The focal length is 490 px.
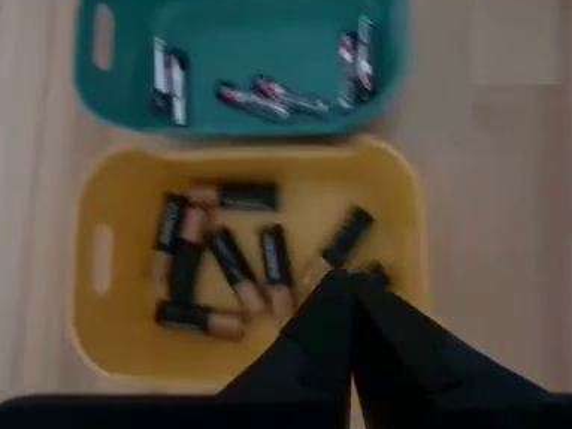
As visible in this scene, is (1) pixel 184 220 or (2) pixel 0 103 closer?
(1) pixel 184 220

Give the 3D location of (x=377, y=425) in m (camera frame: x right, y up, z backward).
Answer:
(0.015, -0.035, -0.079)

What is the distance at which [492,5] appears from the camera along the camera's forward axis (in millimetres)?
250

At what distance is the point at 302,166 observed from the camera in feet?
0.787

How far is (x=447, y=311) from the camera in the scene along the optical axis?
0.241m

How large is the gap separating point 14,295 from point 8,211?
0.166ft

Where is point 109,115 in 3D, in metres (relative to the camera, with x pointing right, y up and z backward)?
(-0.085, 0.048, -0.237)

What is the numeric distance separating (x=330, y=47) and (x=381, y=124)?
52mm

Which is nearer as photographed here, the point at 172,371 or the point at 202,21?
the point at 172,371

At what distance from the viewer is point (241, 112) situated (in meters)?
0.269

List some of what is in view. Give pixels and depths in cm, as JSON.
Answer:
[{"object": "yellow tray", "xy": [254, 257], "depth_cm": 25.9}, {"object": "teal tray", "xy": [247, 32], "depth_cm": 27.4}]

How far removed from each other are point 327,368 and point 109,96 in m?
0.222

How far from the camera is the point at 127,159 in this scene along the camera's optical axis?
0.231 metres

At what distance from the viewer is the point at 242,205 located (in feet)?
0.840

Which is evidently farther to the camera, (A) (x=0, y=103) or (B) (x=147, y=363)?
(A) (x=0, y=103)

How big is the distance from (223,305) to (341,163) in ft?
0.325

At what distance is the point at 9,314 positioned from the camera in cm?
29.0

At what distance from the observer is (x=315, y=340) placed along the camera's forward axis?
0.072 metres
